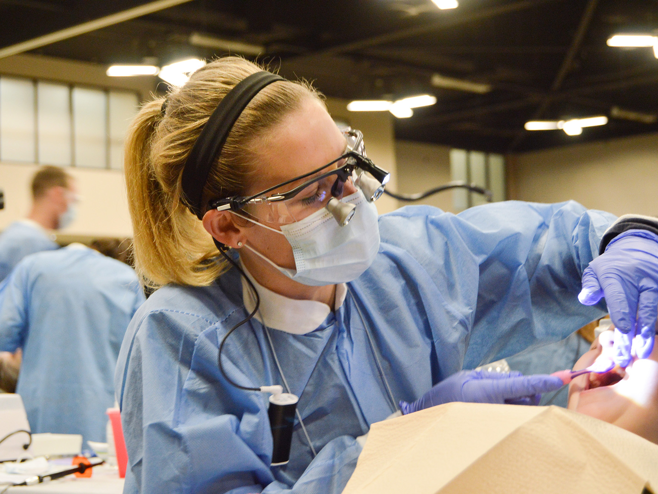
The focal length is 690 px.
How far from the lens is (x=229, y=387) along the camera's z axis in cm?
112

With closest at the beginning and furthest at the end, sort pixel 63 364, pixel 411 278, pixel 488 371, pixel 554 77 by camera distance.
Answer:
pixel 488 371, pixel 411 278, pixel 63 364, pixel 554 77

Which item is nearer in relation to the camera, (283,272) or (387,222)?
(283,272)

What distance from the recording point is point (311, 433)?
1193 mm

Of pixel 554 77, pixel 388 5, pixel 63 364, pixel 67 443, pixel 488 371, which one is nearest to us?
pixel 488 371

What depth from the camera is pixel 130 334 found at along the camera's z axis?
3.92 ft

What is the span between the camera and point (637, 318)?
109 centimetres

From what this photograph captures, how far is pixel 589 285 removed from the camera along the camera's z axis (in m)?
1.15

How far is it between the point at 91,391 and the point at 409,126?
35.0 feet

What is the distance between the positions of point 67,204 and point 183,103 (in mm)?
2907

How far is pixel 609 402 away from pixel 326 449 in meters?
0.50

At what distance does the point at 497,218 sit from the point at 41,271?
228 centimetres

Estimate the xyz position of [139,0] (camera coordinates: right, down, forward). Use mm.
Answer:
(-1128, -1468, 4133)

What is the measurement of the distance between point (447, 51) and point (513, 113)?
4.17 metres

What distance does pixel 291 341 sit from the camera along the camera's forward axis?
3.98ft

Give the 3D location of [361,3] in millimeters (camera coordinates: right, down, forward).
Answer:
(358, -2635, 7491)

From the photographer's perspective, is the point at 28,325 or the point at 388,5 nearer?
the point at 28,325

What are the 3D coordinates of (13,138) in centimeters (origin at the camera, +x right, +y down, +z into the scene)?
(-403, -138, 888)

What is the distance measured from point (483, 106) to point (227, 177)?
11033mm

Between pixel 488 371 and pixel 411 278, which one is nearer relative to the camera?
pixel 488 371

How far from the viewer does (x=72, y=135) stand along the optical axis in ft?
30.8

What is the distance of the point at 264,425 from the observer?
43.1 inches

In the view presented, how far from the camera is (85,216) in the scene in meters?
9.04
